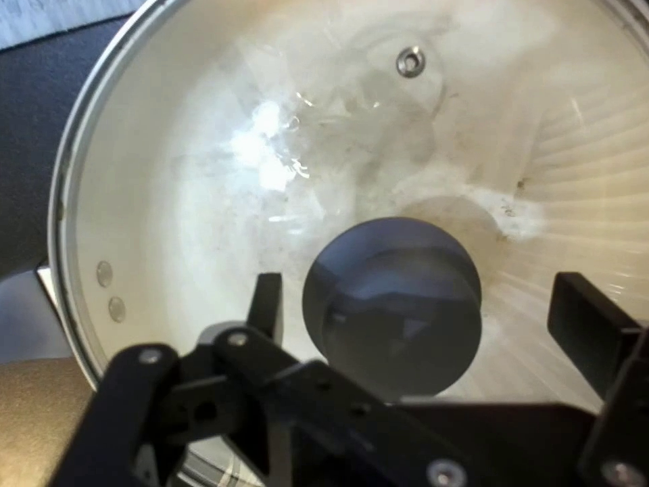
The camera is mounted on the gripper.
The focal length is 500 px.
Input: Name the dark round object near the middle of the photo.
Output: a lid knob
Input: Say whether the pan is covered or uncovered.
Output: covered
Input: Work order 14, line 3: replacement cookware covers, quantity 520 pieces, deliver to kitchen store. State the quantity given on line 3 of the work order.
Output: 520 pieces
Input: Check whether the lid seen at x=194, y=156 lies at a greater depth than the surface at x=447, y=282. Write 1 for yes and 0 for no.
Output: 1
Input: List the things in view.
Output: A pan with a handle, a glass lid with a dark knob, and black gripper jaws are in view.
